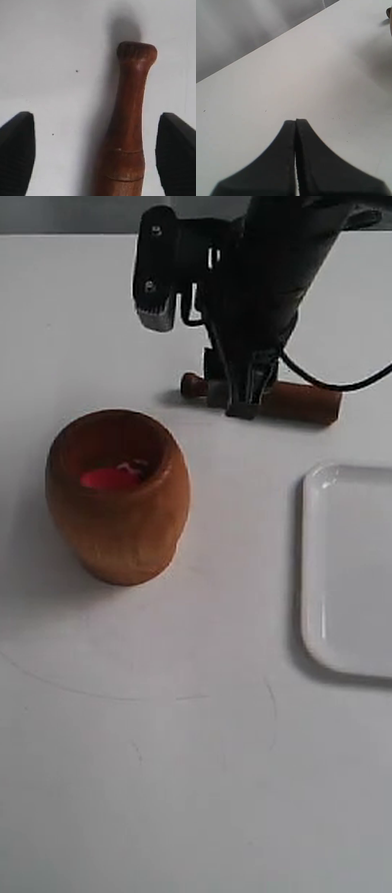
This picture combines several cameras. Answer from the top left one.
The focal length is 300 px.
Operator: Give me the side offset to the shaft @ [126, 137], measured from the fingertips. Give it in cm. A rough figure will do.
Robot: About 2 cm right, I think.
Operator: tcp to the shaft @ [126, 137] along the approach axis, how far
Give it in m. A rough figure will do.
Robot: 0.04 m along the approach axis.
